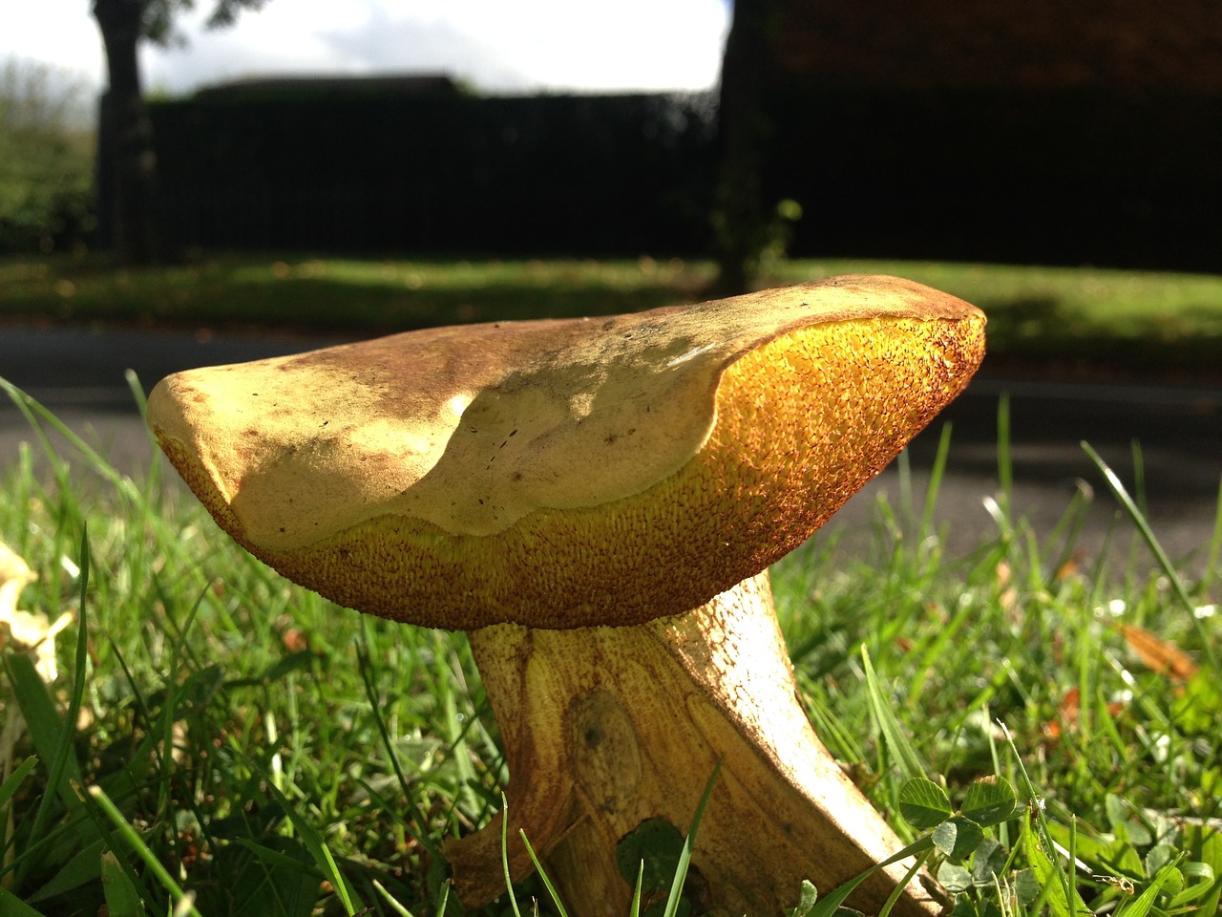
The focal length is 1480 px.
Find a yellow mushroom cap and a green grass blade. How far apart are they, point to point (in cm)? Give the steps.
Yellow mushroom cap: pixel (570, 448), depth ≈ 18.5 cm
Green grass blade: pixel (52, 720), depth ≈ 24.5 cm
Gap in the image plane ≈ 9.8 cm
Depth gap = 24.5 − 18.5 = 6.0 cm
Distance = √(gap in the image plane² + depth gap²) = √(9.8² + 6.0²) = 11.5 cm
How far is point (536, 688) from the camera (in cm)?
22.4
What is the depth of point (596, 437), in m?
0.184
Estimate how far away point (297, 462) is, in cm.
19.8
